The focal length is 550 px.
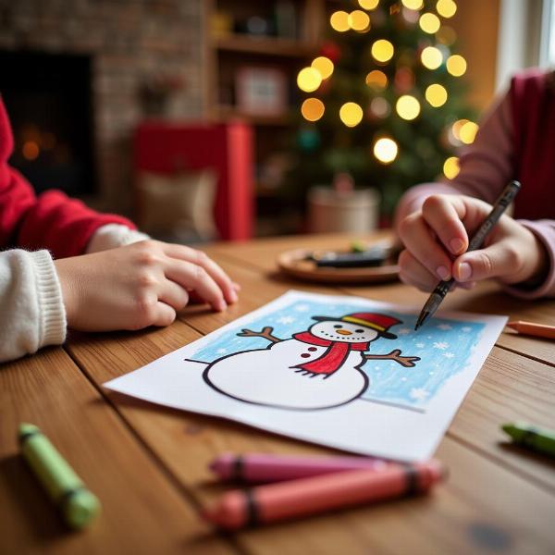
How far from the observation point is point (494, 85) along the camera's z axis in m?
3.09

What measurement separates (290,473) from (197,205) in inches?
102

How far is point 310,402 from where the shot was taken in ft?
1.13

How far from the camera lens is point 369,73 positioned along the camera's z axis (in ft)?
10.2

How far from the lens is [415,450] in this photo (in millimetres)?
291

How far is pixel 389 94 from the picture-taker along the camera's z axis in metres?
2.97

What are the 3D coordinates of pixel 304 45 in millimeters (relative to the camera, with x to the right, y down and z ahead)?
(183, -1555, 3709)

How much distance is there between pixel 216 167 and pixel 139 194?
0.44m

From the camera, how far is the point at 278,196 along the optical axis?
4.05 metres

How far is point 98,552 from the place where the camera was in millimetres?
225

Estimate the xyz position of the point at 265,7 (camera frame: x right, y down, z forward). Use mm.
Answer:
(-81, -1884, 3863)

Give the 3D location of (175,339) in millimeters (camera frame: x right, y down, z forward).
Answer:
(-89, 54, 483)

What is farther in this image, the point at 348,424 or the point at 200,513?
the point at 348,424

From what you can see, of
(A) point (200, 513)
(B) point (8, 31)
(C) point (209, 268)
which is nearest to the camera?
(A) point (200, 513)

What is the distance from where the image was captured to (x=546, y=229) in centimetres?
61

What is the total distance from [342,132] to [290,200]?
923 millimetres

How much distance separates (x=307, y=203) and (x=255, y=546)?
3541 mm

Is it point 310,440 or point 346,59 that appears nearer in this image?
point 310,440

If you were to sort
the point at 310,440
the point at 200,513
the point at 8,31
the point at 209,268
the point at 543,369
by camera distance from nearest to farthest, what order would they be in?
1. the point at 200,513
2. the point at 310,440
3. the point at 543,369
4. the point at 209,268
5. the point at 8,31

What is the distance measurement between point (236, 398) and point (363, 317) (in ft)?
0.69

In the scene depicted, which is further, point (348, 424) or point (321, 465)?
point (348, 424)

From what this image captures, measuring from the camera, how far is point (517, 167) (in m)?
0.93

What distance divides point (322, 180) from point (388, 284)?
2.58m
